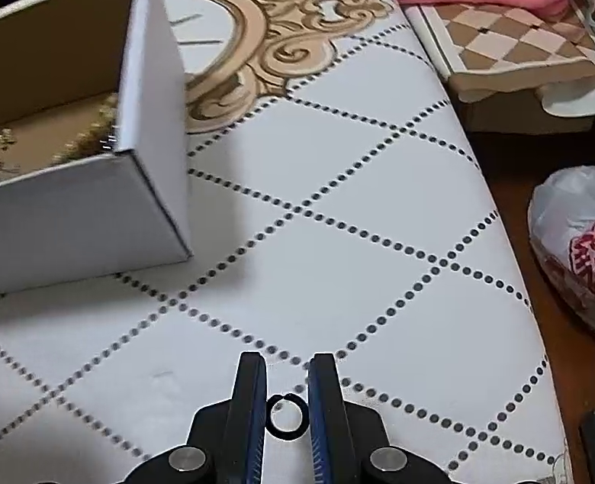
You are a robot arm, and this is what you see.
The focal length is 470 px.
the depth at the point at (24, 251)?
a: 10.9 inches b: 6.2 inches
b
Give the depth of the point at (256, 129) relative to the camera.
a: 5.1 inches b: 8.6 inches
b
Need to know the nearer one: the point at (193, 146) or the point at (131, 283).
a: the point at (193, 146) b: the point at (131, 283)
b
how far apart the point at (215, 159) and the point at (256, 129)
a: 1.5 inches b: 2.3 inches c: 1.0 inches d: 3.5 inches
c
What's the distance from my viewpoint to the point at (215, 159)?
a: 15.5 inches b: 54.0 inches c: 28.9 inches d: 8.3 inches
d
